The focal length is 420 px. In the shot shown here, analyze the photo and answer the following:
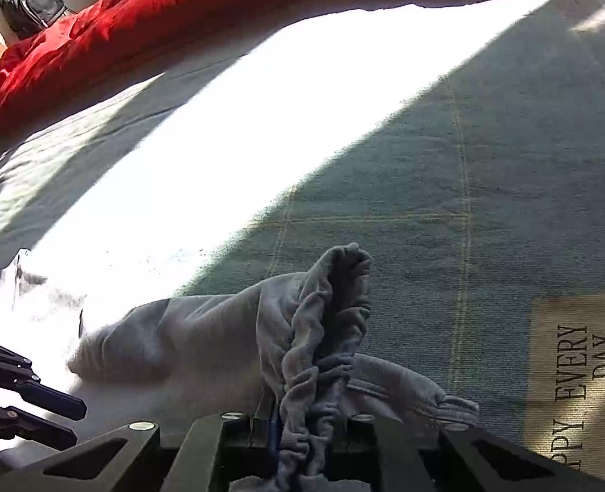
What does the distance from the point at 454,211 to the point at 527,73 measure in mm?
221

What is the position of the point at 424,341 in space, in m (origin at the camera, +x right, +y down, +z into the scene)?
(0.086, 0.065, 0.282)

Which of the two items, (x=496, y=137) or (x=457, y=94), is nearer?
(x=496, y=137)

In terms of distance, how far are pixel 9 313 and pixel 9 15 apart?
5.967ft

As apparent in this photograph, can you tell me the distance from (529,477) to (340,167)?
1.180 ft

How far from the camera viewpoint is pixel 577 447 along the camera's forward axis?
0.204 m

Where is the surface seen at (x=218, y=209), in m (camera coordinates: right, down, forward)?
(-0.085, -0.038, 0.428)

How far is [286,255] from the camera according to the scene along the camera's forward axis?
36.2cm

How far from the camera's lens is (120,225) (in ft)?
1.595

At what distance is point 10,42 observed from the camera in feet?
4.811

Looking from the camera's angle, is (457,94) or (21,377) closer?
(21,377)

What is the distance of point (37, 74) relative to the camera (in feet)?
3.031

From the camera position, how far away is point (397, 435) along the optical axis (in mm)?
84

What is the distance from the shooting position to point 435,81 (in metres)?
0.434

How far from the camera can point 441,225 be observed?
32.9cm

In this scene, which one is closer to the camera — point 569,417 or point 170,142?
point 569,417

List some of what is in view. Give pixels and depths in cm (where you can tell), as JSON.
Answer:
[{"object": "bed", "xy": [513, 148], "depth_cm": 34.8}, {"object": "gathered elastic waistband", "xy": [314, 363]}]

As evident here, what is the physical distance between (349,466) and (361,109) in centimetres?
41.5
